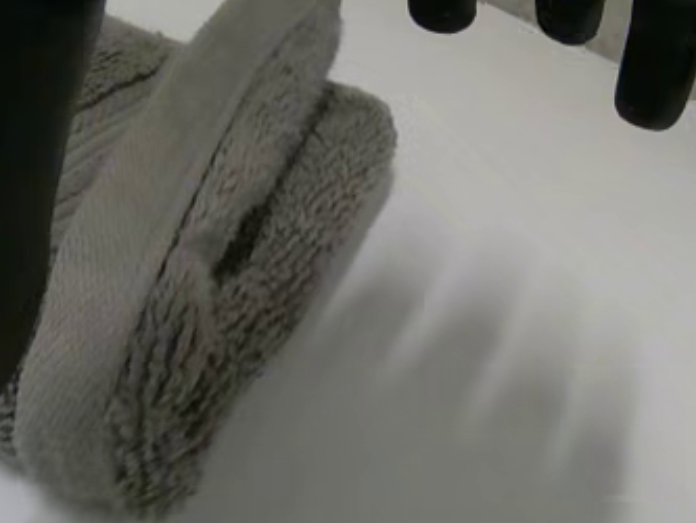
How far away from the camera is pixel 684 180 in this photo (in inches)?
16.87

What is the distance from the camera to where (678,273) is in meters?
0.330

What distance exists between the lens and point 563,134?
0.419 m

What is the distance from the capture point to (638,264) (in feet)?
1.057

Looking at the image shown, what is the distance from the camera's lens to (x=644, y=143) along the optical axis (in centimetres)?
45.6

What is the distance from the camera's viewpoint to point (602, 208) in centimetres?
35.6

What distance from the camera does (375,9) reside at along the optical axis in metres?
0.510

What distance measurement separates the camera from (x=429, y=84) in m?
0.420

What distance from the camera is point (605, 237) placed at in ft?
1.089
